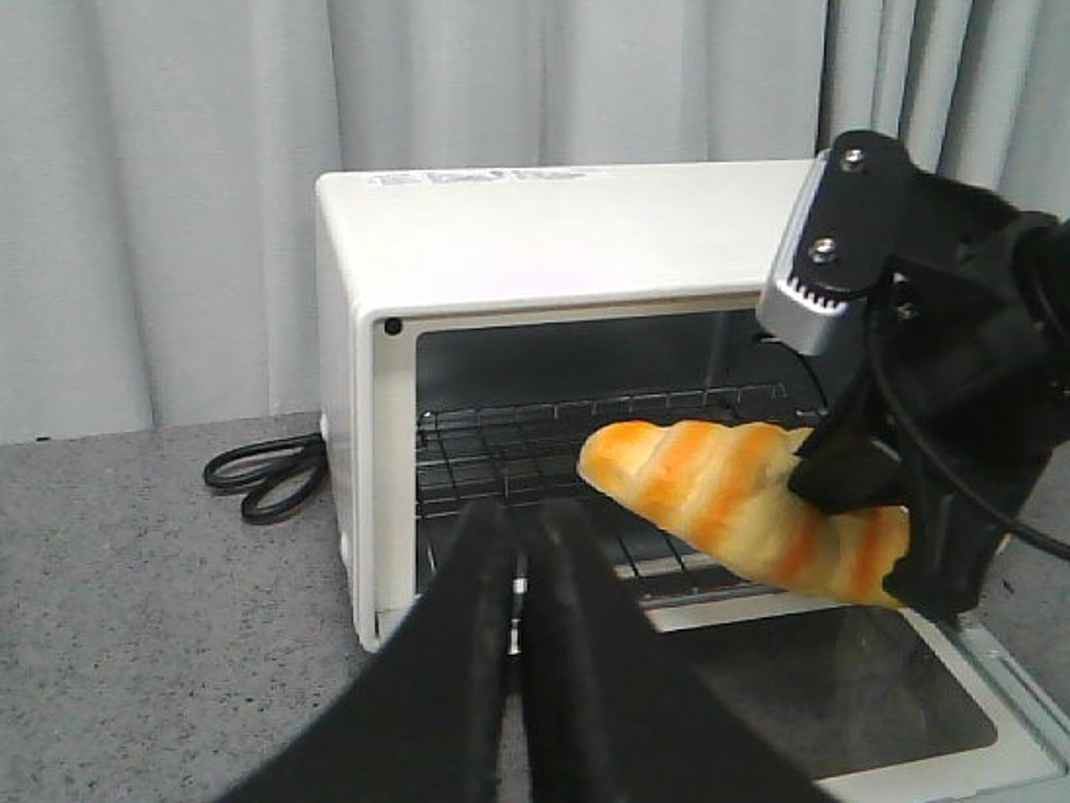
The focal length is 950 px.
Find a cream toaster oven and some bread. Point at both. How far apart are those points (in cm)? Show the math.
Cream toaster oven: pixel (508, 311), depth ~ 39.9 cm
Bread: pixel (703, 481), depth ~ 42.1 cm
Offset across the image ~ 11.4 cm
Depth offset = 42.1 - 39.9 = 2.2 cm
Distance = sqrt(offset across the image**2 + depth offset**2) = sqrt(11.4**2 + 2.2**2) = 11.6 cm
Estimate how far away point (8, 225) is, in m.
0.593
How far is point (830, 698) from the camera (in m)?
0.460
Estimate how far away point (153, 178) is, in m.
0.622
